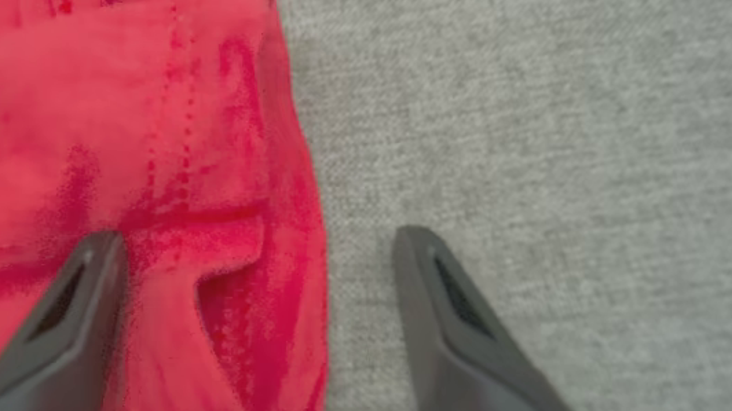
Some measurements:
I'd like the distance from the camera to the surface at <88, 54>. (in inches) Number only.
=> 4.0
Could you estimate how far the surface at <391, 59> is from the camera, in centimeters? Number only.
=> 12.1
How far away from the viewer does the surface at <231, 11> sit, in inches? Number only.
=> 4.1
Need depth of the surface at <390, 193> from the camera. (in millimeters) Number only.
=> 108
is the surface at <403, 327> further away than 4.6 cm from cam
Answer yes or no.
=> yes
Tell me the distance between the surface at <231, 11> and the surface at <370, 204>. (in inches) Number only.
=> 1.5
